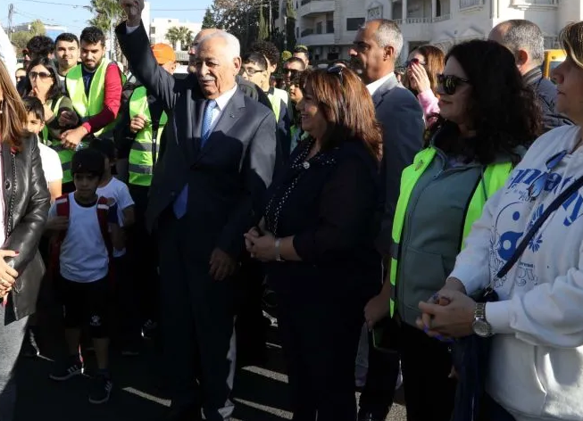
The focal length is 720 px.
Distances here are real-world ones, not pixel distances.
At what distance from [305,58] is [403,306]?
573 centimetres

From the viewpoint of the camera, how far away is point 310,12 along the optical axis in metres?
62.7

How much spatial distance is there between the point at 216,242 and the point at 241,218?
23cm

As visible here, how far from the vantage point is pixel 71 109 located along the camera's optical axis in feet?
20.5

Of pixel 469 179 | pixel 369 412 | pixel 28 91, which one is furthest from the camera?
pixel 28 91

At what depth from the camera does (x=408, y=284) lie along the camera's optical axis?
9.89 ft

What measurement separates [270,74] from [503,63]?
16.8 ft

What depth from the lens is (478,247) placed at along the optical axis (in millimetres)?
2467

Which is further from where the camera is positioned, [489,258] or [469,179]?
[469,179]

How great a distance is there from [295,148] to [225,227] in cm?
71

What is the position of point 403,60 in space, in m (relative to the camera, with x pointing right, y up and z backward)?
(6.87, 9.18, -43.46)

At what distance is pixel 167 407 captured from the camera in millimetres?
4826

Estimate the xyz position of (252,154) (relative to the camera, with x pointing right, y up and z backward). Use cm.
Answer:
(-23, 33, -430)

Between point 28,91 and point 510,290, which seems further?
point 28,91

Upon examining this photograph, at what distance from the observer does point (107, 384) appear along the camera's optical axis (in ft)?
16.3

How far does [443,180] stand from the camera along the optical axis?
9.77ft

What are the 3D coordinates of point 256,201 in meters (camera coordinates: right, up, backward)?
(-0.20, 0.06, -4.23)

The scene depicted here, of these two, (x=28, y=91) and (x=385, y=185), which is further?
(x=28, y=91)

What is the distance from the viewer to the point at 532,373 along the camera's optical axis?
6.84ft

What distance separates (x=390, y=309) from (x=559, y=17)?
138ft

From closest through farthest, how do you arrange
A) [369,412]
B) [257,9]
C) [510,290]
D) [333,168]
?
[510,290]
[333,168]
[369,412]
[257,9]

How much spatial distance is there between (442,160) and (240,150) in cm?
159

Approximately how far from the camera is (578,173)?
6.79 feet
